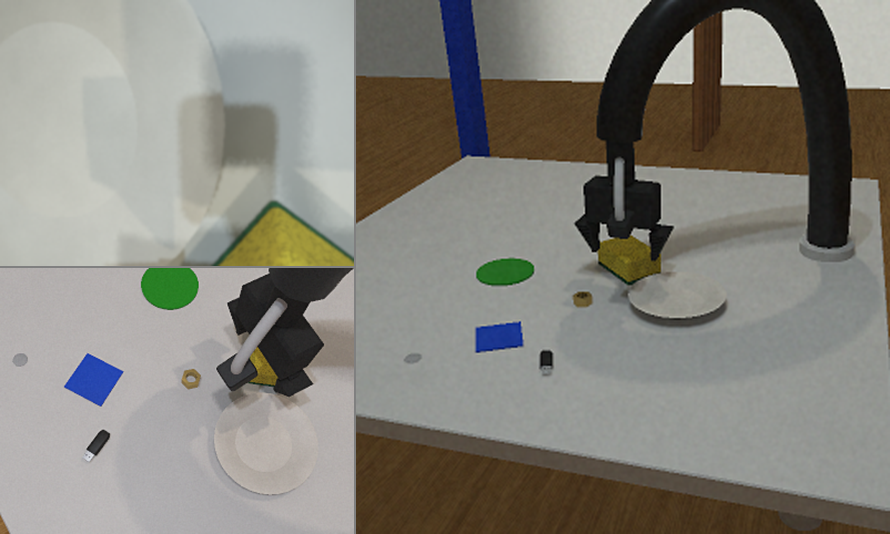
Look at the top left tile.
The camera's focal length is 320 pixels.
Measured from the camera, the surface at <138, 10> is 0.10m away.
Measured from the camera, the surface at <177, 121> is 0.11m away.
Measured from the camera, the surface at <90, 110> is 0.12m away.
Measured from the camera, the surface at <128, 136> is 0.12m away.
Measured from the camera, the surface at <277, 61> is 0.11m away.
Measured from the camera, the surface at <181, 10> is 0.09m away.
